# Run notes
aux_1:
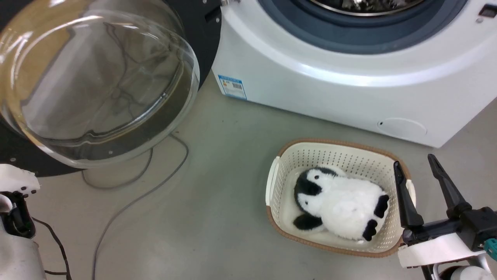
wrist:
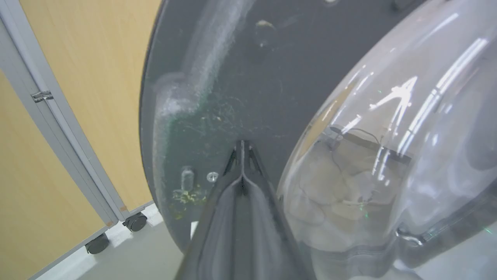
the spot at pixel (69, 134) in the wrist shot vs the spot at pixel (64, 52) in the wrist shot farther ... The spot at pixel (69, 134) in the wrist shot.
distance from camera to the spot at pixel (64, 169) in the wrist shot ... 47.5 cm.
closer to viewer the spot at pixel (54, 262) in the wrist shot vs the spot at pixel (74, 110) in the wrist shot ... The spot at pixel (74, 110) in the wrist shot.
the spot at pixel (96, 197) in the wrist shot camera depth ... 56.1 cm.
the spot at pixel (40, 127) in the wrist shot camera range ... 40.8 cm.
